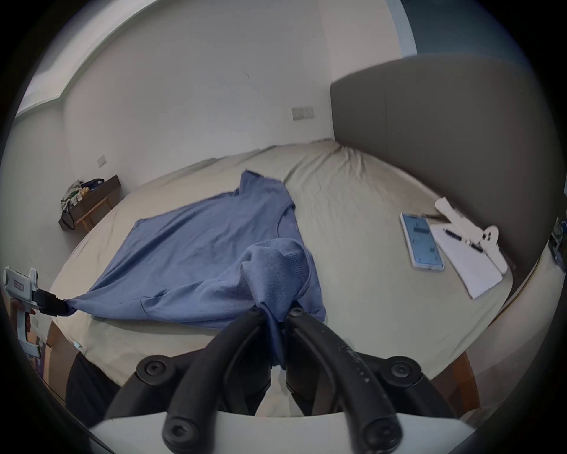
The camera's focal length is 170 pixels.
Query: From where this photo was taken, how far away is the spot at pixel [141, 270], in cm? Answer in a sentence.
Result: In this image, the depth of the spot at pixel [141, 270] is roughly 32.5cm.
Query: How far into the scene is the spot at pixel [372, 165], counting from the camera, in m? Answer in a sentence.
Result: Along the camera's viewing axis, the spot at pixel [372, 165] is 0.670m out.
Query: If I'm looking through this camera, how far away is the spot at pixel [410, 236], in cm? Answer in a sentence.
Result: The distance between the lens and the spot at pixel [410, 236] is 29.5cm.
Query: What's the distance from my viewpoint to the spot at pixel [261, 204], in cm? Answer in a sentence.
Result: In this image, the depth of the spot at pixel [261, 204] is roughly 47.9cm.
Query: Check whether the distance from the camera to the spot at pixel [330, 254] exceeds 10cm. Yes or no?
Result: yes
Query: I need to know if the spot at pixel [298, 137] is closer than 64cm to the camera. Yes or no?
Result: no
